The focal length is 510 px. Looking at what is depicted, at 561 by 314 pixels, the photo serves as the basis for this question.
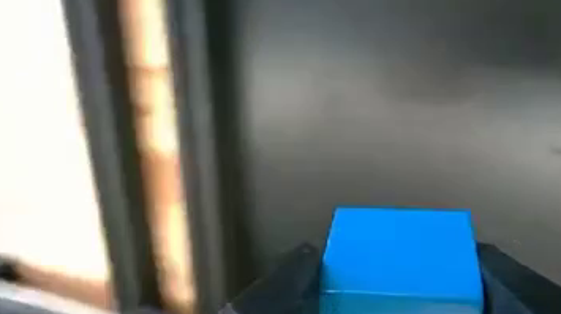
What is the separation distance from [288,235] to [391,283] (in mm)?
161

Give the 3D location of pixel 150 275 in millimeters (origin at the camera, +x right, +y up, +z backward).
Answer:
(-69, -65, -288)

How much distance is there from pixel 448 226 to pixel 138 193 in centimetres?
20.3

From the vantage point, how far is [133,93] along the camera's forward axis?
0.853 ft

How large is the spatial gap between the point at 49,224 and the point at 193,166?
135 millimetres

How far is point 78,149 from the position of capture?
293mm

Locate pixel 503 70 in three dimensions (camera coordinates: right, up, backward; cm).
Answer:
(8.1, 3.2, -17.8)

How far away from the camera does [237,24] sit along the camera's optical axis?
8.72 inches

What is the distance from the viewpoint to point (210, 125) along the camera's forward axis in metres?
0.230

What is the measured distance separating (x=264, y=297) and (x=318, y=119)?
146mm

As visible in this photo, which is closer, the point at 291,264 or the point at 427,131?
the point at 291,264

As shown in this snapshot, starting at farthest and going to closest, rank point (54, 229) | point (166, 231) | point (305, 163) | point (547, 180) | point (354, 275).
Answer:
point (54, 229), point (166, 231), point (305, 163), point (547, 180), point (354, 275)

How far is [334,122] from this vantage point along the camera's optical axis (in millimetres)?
215

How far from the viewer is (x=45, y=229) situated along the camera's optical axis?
1.081 ft

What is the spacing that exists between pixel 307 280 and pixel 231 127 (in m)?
0.161

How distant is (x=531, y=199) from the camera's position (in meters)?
0.187

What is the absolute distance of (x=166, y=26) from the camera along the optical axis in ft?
0.723

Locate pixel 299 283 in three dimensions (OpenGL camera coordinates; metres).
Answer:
(0.003, -0.021, -0.084)

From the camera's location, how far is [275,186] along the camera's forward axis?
24.0 centimetres

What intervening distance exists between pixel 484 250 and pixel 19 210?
1.016 feet

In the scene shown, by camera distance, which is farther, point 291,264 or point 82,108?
point 82,108

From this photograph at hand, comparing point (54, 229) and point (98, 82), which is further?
point (54, 229)

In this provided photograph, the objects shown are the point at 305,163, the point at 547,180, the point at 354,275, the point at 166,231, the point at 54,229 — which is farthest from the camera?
the point at 54,229
